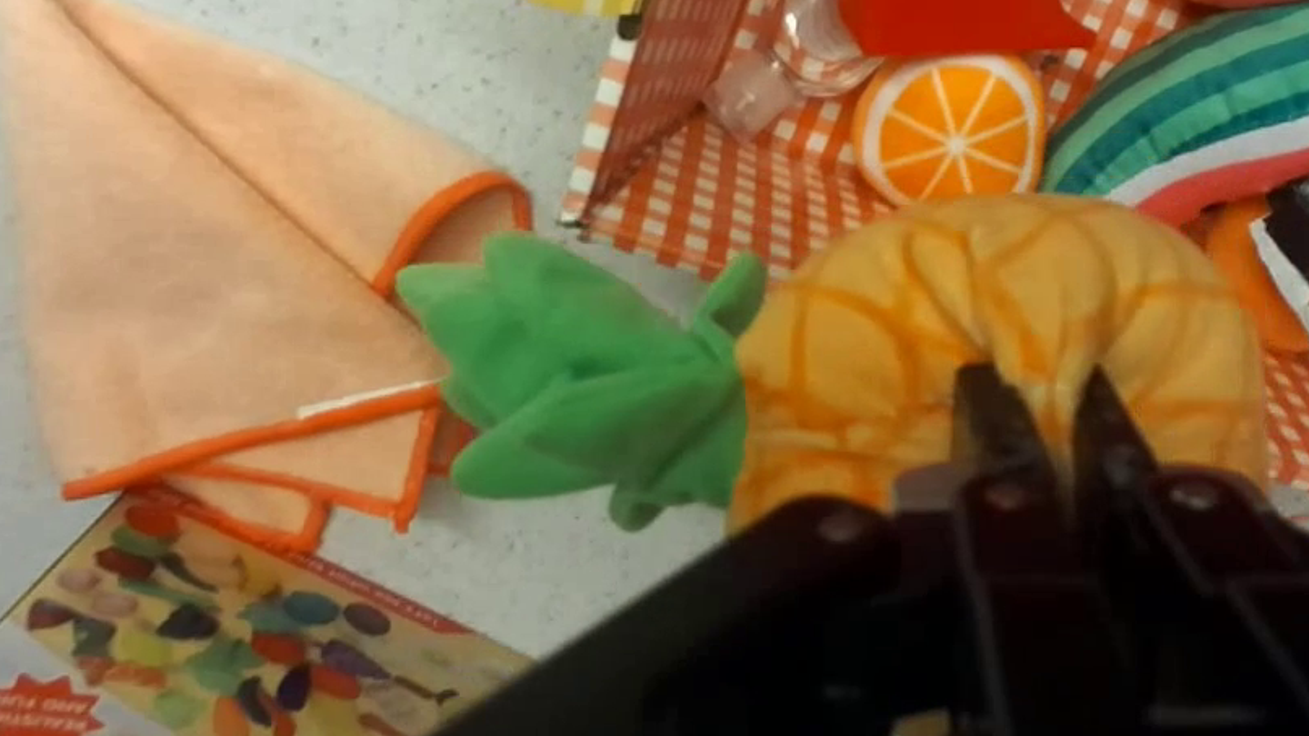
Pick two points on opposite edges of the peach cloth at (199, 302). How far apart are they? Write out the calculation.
Physical span: about 13.0 cm
Edge pixels: (144, 480), (276, 59)
Span in pixels = sqrt((276 - 144)^2 + (480 - 59)^2) = 441 px
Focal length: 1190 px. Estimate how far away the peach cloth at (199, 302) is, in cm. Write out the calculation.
Distance = focal length * physical span / span in pixels = 1190 * 13.0 / 441 = 35.1 cm
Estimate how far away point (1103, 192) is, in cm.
33.6
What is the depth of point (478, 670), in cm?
39.6
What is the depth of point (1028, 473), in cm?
13.3
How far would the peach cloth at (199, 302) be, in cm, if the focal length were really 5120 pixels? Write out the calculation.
Distance = focal length * physical span / span in pixels = 5120 * 13.0 / 441 = 150.9 cm
